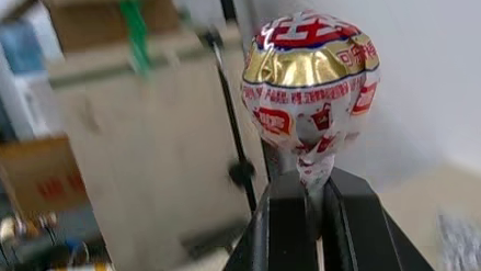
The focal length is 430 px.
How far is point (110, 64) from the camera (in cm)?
85.0
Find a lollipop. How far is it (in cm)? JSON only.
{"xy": [312, 80], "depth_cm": 7.4}
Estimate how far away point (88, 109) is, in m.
0.855
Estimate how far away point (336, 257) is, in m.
0.071
